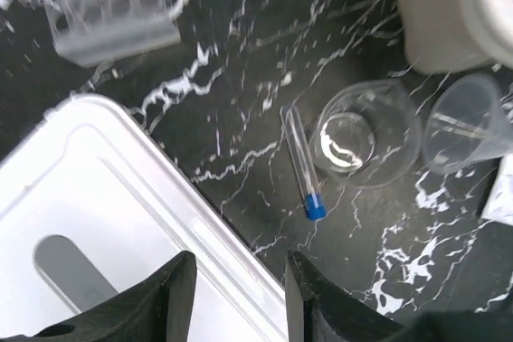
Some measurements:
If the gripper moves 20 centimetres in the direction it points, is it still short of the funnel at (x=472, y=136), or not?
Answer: no
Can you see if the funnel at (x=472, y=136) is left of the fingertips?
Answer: no
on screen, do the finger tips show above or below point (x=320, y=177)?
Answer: below
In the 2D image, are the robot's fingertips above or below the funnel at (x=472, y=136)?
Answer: below
